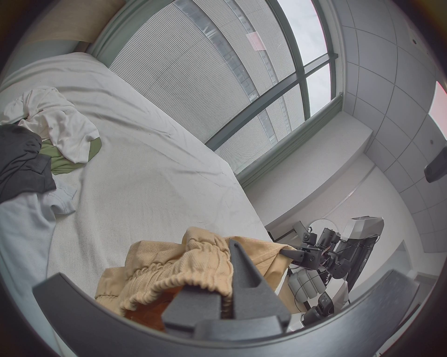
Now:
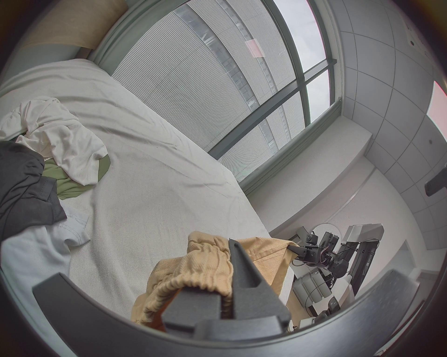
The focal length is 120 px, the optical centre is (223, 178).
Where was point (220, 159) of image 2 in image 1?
[217, 151]
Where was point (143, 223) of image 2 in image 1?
[127, 201]
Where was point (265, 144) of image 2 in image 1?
[264, 137]
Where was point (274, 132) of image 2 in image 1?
[274, 124]
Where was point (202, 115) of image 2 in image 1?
[199, 106]
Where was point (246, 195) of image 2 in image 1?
[243, 188]
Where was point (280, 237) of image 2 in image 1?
[277, 231]
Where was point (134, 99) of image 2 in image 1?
[130, 90]
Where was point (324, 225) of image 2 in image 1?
[321, 221]
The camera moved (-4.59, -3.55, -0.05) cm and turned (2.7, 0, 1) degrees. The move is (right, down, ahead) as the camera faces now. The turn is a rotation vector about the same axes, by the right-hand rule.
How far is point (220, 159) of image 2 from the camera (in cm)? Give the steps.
In image 1: (217, 151)
Lens distortion: small
With the camera's turn undone = (217, 151) rotated by (-2.7, 0, -1) degrees = (217, 157)
Shift in x = 217 − 220 = -3 px, too small to triangulate
Depth by eye ≈ 154.9 cm
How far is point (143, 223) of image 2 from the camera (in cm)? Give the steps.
In image 1: (127, 201)
Lens distortion: too large to triangulate
Depth by eye ≈ 24.4 cm
